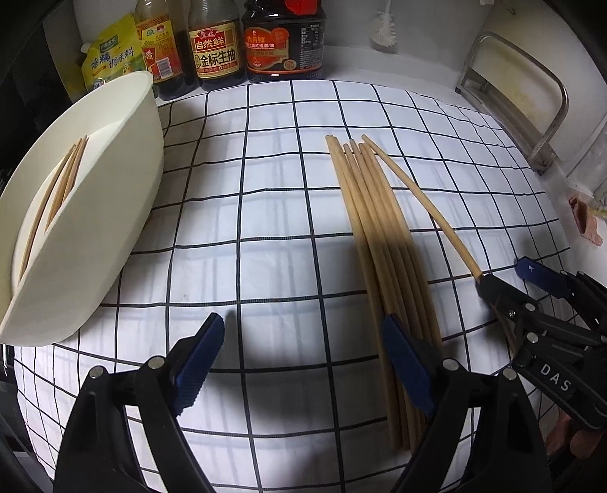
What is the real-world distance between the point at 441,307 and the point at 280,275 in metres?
0.105

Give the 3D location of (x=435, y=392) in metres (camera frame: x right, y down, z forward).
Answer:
(0.045, 0.047, 0.060)

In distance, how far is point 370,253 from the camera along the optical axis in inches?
5.57

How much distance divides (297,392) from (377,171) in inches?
6.49

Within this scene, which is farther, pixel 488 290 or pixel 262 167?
pixel 262 167

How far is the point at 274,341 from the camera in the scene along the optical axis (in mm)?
119

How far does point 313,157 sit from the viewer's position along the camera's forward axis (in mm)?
175

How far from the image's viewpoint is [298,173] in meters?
0.168

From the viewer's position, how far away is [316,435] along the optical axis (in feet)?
0.318

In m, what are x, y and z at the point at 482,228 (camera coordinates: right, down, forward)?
(0.156, -0.023, 0.156)

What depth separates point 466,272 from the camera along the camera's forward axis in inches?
5.48

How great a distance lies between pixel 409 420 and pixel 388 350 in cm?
5.1

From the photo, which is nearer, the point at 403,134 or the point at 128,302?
the point at 128,302

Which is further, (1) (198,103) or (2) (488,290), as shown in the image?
(1) (198,103)

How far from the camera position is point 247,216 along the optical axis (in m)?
0.151

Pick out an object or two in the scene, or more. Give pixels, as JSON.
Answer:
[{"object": "yellow seasoning pouch", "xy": [110, 57]}]

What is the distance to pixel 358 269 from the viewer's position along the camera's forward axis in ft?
0.453

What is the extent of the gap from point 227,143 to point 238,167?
3.5cm
